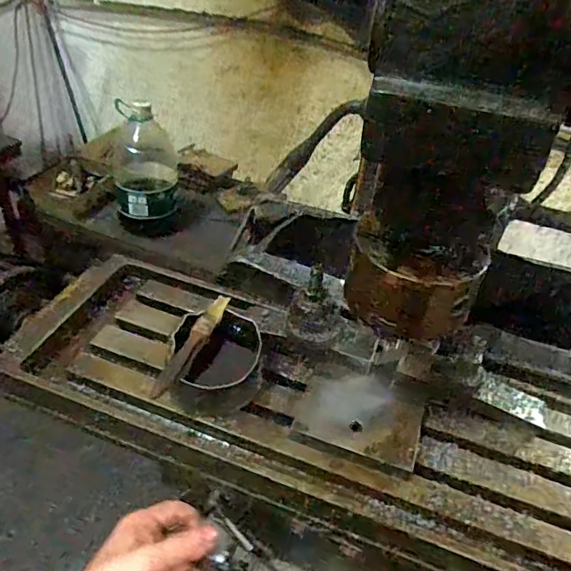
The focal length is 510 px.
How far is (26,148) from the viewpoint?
6.880 ft

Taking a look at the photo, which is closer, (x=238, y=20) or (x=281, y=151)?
(x=238, y=20)

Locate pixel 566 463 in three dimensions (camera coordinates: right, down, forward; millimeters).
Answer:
(299, 190, 545)

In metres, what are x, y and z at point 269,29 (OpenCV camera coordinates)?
(-0.051, -0.818, 1.635)

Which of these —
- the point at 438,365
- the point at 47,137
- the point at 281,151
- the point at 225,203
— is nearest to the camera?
the point at 438,365

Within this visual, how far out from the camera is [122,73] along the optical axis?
2.028m

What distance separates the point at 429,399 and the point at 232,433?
22.4 cm

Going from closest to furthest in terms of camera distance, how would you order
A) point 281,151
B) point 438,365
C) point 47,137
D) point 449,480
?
1. point 449,480
2. point 438,365
3. point 281,151
4. point 47,137

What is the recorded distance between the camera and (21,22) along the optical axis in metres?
1.897

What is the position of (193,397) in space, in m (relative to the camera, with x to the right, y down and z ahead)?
(-0.101, 0.124, 0.564)

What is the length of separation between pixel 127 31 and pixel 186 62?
1.025ft

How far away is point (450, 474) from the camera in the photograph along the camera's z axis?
52.4cm

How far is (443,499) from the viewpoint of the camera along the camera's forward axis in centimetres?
50.6

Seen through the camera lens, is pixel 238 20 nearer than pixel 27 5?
Yes

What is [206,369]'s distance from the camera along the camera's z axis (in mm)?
597

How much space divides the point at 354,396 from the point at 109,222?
134.9cm

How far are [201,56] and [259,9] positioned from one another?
285 mm

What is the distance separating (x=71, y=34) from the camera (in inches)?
76.93

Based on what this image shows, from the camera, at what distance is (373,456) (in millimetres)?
516

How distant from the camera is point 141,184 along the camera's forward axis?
1497 mm

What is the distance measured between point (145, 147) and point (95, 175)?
0.994ft

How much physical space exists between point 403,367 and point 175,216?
3.675 ft
